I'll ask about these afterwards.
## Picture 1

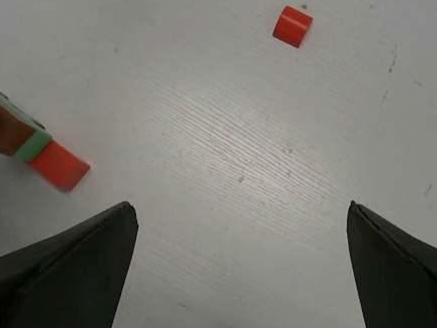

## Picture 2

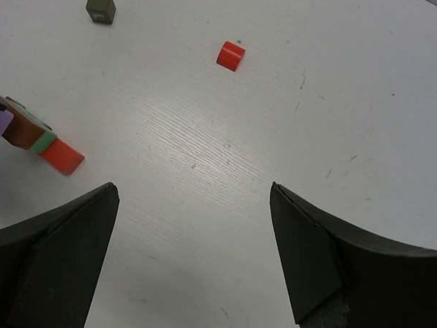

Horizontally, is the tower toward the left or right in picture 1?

left

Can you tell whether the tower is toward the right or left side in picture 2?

left

